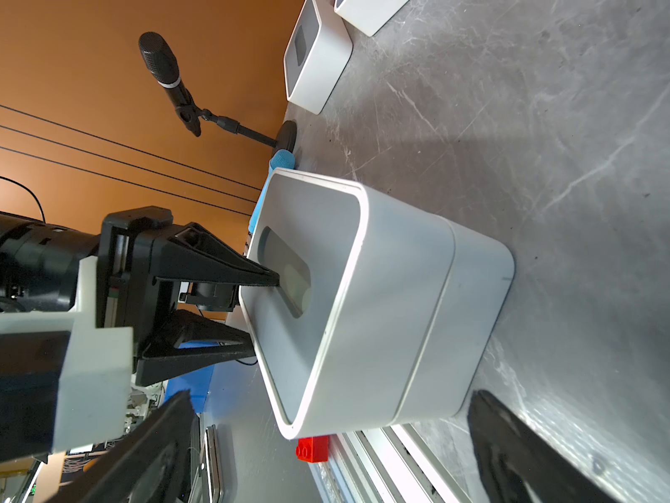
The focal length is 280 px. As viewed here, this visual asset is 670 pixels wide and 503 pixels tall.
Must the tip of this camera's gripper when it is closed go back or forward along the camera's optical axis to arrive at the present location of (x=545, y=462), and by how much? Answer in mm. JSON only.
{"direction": "back", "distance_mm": 29}

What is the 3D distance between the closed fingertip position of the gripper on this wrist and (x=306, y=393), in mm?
41

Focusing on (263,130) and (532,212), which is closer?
(532,212)

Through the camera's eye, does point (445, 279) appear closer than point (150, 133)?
Yes

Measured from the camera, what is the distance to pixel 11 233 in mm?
166

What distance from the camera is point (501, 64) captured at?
214mm

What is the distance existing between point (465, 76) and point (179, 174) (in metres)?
0.67

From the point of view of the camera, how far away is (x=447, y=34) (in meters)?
0.27

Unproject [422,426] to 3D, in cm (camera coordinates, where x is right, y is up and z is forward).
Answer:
(6.5, -12.2, 21.5)

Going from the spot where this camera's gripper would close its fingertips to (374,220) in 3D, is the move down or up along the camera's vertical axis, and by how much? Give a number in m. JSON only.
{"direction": "up", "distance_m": 0.061}

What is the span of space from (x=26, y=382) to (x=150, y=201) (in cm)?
70.7

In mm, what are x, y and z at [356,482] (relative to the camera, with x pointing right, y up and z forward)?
(19, -199, 266)

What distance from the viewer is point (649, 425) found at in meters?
0.12

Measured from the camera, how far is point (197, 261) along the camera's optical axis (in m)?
0.17

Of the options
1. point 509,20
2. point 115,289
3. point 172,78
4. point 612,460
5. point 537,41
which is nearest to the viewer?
point 612,460

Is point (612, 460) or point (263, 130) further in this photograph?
point (263, 130)

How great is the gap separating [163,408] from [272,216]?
16.4 centimetres

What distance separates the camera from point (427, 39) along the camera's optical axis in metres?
0.29

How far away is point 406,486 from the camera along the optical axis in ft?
0.72

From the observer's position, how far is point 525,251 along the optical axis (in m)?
0.18

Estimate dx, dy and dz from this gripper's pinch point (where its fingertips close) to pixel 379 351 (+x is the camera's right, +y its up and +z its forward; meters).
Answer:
(0.023, 0.002, 0.045)

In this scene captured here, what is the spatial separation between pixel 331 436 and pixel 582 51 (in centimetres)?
36.4

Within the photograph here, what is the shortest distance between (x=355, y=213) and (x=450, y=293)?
0.07 meters

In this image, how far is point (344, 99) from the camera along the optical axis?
1.432 feet

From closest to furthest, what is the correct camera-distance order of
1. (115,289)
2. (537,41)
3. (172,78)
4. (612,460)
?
(612,460)
(115,289)
(537,41)
(172,78)

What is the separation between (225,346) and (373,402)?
10.8 cm

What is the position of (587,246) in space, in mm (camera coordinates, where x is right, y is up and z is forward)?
(134, 3, 152)
